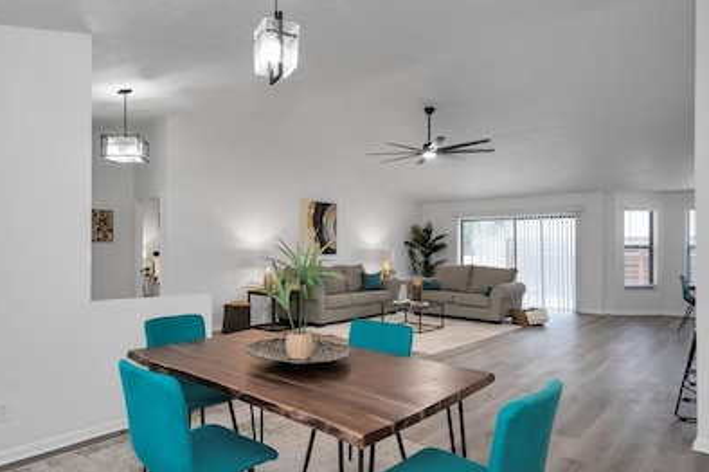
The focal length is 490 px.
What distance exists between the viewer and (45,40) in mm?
2757

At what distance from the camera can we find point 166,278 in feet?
19.5

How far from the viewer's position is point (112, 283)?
6.54 meters

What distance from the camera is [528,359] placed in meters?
5.60

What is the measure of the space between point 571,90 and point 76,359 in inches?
222

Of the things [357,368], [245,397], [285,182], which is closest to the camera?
[245,397]

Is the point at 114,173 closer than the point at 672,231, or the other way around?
the point at 114,173

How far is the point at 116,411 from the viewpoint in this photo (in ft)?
9.70

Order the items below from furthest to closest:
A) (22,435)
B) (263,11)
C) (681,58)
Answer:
(681,58) > (263,11) > (22,435)

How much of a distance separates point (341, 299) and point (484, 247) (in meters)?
4.30

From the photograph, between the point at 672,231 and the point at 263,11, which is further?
the point at 672,231

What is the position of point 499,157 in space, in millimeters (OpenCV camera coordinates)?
(2154, -1182, 8127)

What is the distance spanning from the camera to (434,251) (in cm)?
1076

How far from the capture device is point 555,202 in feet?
32.4

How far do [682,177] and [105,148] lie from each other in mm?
8470

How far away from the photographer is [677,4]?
159 inches

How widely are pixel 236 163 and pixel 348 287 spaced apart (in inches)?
110

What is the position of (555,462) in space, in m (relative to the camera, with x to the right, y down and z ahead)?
(1.11, 1.29, 2.91)

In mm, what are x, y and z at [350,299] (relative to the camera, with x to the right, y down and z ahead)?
(-132, 1045, 7853)

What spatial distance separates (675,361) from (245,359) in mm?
5337

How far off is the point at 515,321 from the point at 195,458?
7.28 m

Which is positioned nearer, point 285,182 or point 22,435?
point 22,435

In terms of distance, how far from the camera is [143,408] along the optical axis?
1503 millimetres
